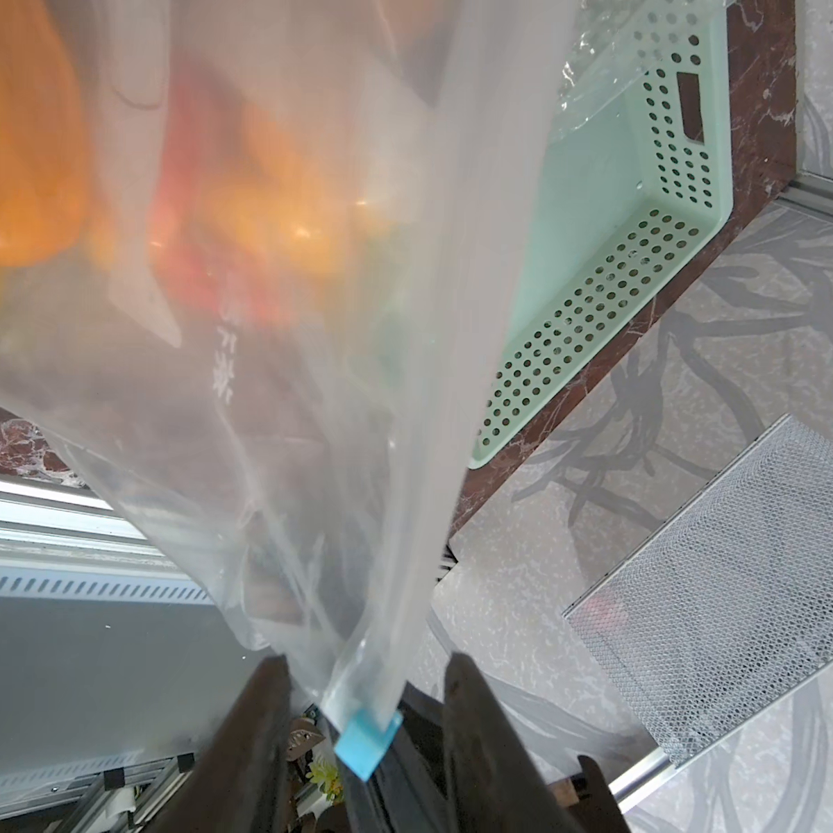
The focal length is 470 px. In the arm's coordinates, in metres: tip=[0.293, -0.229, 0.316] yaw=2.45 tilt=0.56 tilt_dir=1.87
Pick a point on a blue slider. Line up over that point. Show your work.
Blue slider: at (365, 747)
Going straight down, the gripper lands at: (137, 184)
Gap right in the image ~ -0.004 m
Gap up in the image ~ -0.020 m
Image right, in the arm's axes = (cos(yaw), sin(yaw)) = (cos(2.45), sin(2.45)) = (-0.770, 0.638)
Image up, in the arm's axes = (-sin(yaw), cos(yaw)) = (-0.638, -0.770)
Move = gap right * image right + gap up * image up = -0.004 * (-0.770, 0.638) + (-0.020) * (-0.638, -0.770) = (0.016, 0.013) m
Target = tip + move = (0.293, -0.229) + (0.016, 0.013) = (0.309, -0.216) m
Distance to move = sqrt(0.016**2 + 0.013**2) = 0.021 m
Lined up before moving (within 0.02 m)? 0.021 >= 0.02, so no
